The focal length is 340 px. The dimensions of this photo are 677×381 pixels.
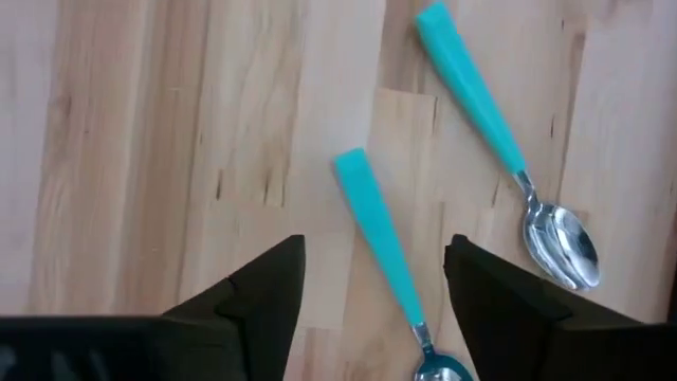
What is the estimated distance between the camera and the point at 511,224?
22.9 cm

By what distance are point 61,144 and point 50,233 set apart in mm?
52

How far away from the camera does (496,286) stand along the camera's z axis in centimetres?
7.5

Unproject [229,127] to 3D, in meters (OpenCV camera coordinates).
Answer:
(-0.066, -0.038, 0.206)

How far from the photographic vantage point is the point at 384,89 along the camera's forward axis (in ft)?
0.710

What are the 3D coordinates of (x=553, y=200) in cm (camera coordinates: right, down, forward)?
(14.7, 0.6, 23.2)

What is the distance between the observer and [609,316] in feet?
0.198

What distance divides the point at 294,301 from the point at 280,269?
0.057 feet

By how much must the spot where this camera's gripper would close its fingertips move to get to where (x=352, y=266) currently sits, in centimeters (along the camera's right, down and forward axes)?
(-0.1, 2.9, 10.8)

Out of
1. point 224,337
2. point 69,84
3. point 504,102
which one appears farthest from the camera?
point 504,102

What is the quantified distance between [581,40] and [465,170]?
0.398 feet

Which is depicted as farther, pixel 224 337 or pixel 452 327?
pixel 452 327

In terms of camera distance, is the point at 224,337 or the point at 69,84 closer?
the point at 224,337

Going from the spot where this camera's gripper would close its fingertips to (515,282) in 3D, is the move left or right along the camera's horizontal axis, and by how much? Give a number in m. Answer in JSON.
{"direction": "right", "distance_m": 0.028}

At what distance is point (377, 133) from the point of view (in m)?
0.217

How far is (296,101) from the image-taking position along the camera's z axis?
210 millimetres

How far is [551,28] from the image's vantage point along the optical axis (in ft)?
0.749

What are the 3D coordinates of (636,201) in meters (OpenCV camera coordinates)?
(0.210, 0.007, 0.239)

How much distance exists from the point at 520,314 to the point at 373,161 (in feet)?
0.513

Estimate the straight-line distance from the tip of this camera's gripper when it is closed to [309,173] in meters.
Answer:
0.111

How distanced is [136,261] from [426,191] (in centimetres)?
18.2

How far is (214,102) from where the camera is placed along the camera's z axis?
204 millimetres

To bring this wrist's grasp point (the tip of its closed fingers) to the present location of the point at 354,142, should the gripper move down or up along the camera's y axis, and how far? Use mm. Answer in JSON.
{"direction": "up", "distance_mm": 49}

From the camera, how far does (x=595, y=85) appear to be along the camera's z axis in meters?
0.233

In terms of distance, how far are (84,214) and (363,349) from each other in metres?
0.187

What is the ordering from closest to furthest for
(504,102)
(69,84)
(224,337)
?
(224,337) → (69,84) → (504,102)

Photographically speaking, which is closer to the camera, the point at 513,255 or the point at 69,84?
the point at 69,84
